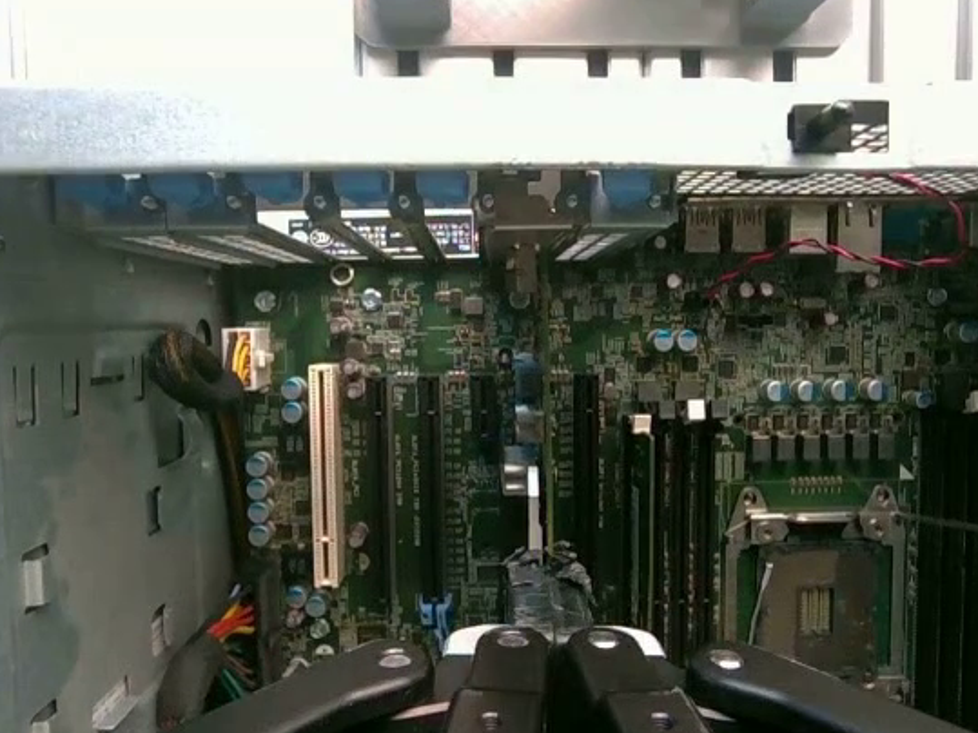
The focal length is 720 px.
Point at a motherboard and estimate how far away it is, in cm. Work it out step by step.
Position in the image: (695, 438)
Endpoints: (247, 453), (922, 453)
Size in pixels = 922 − 247 = 675 px
True size ≈ 27.5 cm
Depth = focal length × true size ÷ size in pixels = 720 × 27.5 ÷ 675 = 29.3 cm
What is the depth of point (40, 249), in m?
0.168
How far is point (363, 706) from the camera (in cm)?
9.0
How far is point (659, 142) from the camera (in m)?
0.134
